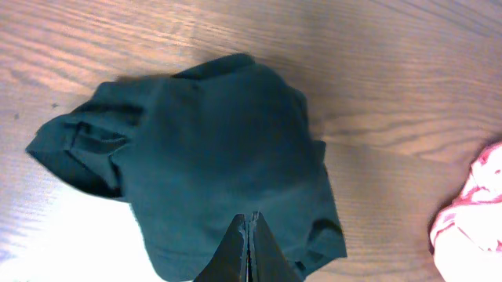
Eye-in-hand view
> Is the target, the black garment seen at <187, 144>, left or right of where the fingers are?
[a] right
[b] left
[b] left
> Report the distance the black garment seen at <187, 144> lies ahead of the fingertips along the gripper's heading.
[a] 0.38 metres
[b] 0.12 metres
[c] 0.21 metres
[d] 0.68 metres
[b] 0.12 metres
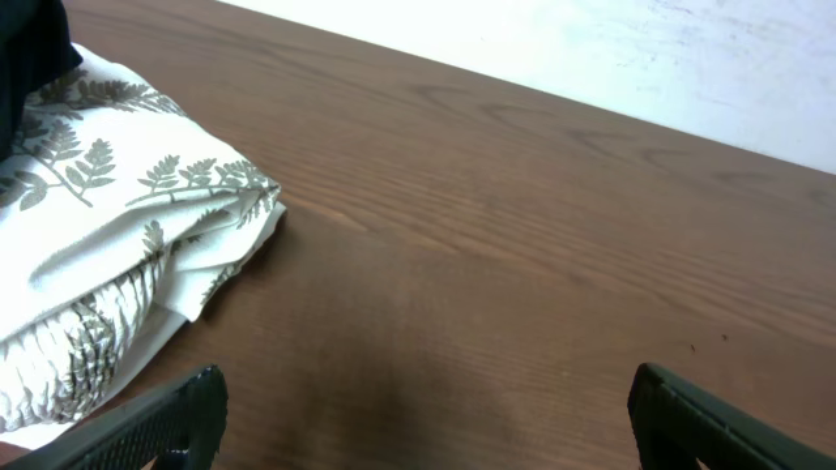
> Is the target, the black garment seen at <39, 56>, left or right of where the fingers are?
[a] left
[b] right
[a] left
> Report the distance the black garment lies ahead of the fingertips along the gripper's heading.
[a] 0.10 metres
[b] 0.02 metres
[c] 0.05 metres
[a] 0.10 metres
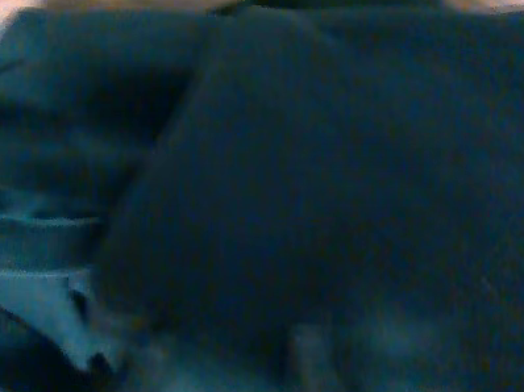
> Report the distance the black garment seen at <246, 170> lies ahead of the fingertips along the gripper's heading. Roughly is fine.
0.03 metres
